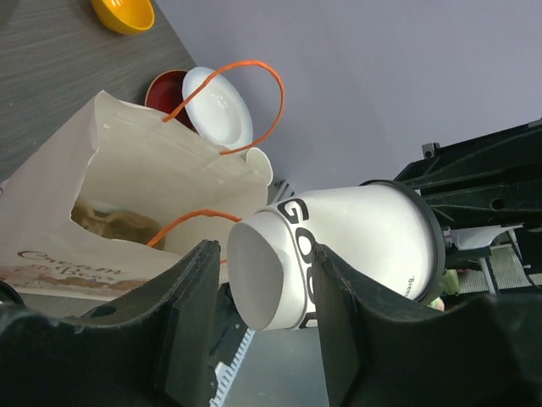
<question>How far is the paper bag at x=115, y=156 from where the fingertips are?
A) 12.4 centimeters
B) 26.9 centimeters</question>
<answer>B</answer>
